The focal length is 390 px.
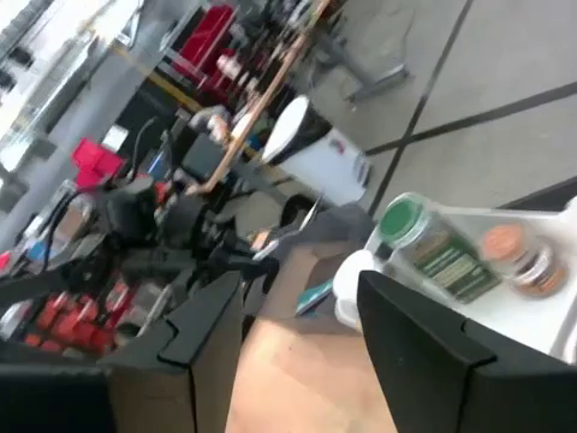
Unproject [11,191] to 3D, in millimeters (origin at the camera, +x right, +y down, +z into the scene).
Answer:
(-2805, -250, 3718)

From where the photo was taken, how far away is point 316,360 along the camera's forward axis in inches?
19.26

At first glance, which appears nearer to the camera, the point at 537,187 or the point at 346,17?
the point at 537,187

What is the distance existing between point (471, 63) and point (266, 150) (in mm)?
1245

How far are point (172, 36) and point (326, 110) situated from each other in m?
2.19

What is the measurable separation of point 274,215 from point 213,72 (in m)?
2.37

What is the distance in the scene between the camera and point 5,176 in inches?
141.32

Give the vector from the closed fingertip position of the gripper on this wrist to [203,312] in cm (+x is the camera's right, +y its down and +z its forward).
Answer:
(-2.0, 0.0, -3.3)

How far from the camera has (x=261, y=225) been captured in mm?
3343

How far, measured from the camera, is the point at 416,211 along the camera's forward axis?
0.32 metres

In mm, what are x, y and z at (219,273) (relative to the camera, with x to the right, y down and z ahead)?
(-84, 69, 462)

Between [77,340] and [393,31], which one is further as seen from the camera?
[393,31]

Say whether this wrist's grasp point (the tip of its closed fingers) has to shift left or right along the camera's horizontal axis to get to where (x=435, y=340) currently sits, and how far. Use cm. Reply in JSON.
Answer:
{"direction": "right", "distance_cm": 2.3}

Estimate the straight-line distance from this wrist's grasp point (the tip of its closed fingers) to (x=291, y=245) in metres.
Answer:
0.49

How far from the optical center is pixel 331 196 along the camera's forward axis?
2.37 metres

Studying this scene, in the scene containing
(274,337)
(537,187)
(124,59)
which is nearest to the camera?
(274,337)

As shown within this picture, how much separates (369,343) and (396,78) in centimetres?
306.0

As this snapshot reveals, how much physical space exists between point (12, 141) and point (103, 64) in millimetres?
1288

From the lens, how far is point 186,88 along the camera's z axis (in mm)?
4530

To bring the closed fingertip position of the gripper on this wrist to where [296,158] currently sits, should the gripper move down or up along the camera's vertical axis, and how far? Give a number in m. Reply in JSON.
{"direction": "up", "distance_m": 0.344}

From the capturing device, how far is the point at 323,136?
2251 mm

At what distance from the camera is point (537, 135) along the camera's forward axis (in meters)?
1.59

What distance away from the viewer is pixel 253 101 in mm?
2508

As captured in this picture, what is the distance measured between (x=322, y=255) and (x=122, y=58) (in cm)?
447.6

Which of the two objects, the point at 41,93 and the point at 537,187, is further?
the point at 41,93

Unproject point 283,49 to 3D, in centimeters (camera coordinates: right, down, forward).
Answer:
(-4.0, -108.8, 254.7)

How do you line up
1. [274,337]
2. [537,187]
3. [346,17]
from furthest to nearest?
1. [346,17]
2. [537,187]
3. [274,337]
